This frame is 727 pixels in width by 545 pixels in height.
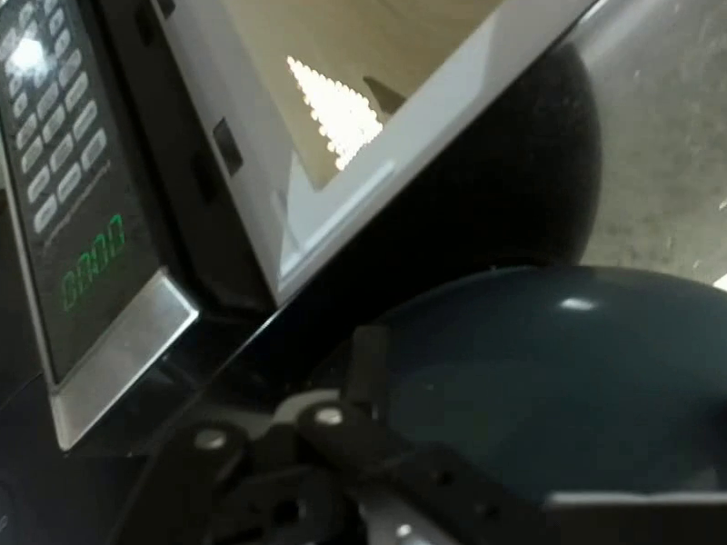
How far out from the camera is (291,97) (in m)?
0.271

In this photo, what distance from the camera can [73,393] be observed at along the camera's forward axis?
9.70 inches

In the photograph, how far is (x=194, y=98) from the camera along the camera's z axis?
29.3 centimetres

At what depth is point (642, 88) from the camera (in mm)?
206

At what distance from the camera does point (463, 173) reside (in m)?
0.207

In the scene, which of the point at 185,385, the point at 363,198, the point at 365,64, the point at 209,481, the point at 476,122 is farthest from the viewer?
the point at 365,64

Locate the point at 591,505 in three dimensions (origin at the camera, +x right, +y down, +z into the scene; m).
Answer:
(0.033, 0.034, 0.094)

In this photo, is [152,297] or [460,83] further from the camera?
[152,297]

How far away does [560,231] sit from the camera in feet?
0.854

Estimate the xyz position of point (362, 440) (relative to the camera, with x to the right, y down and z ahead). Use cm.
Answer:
(0.0, 2.8, 10.9)

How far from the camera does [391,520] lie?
9.1cm

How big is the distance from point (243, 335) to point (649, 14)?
0.160m

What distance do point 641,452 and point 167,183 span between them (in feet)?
0.595

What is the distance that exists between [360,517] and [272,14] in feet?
0.888

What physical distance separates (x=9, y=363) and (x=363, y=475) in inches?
15.91

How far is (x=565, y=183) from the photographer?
9.17 inches

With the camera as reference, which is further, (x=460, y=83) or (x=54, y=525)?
(x=54, y=525)
